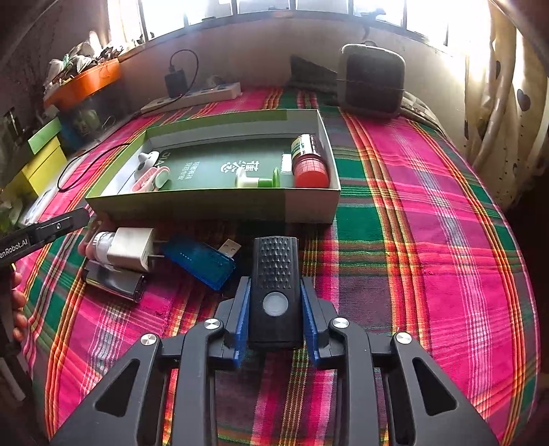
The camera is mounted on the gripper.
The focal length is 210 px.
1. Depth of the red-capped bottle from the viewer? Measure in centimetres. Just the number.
16.4
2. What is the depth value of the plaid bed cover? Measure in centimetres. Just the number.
14.4
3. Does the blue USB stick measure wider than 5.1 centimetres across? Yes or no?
No
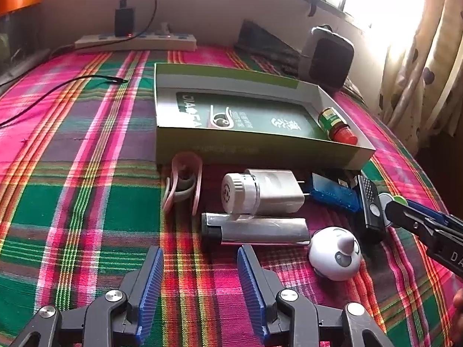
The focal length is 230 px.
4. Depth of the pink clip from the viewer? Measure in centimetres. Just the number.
15.7
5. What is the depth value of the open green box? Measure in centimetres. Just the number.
17.4
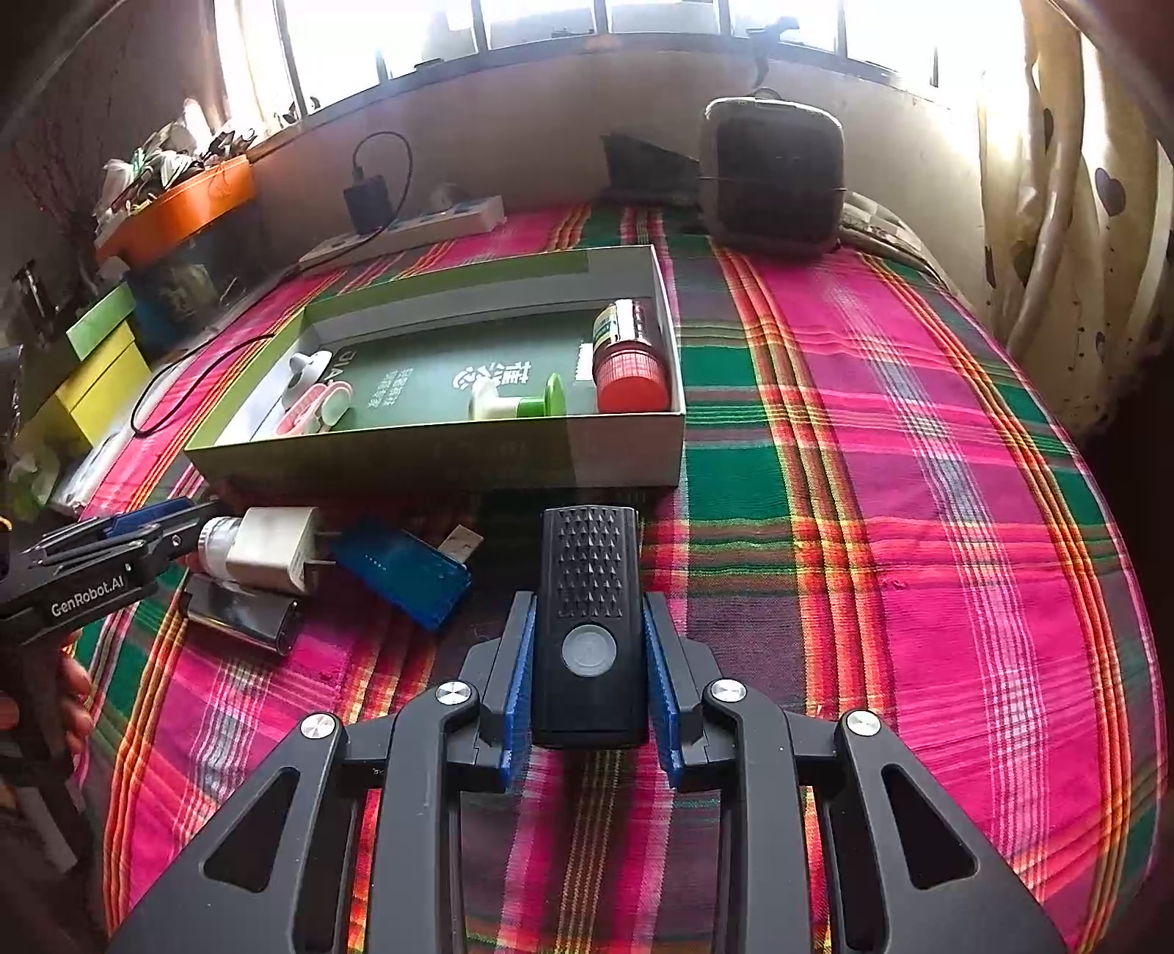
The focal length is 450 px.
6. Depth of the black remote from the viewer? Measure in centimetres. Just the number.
11.1
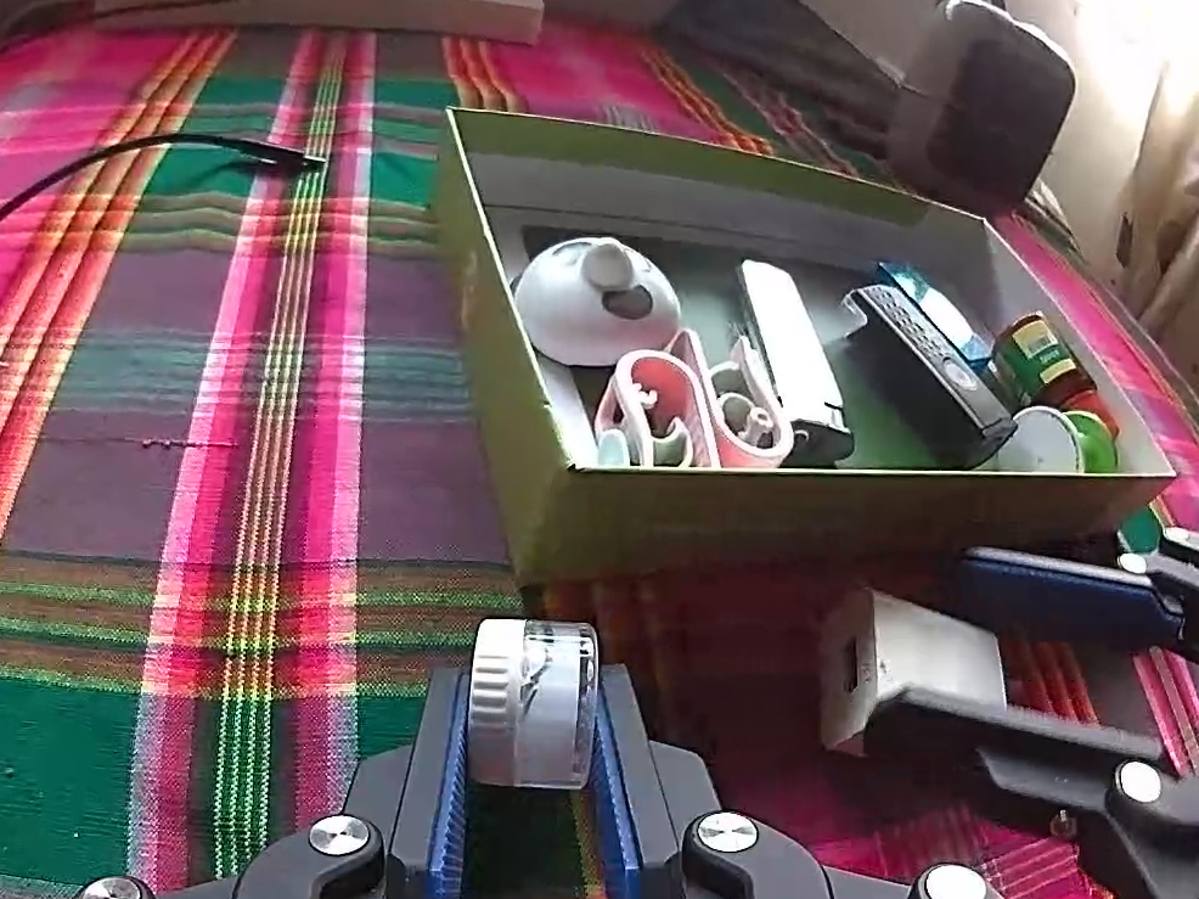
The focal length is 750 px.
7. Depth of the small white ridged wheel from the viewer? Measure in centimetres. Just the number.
10.7
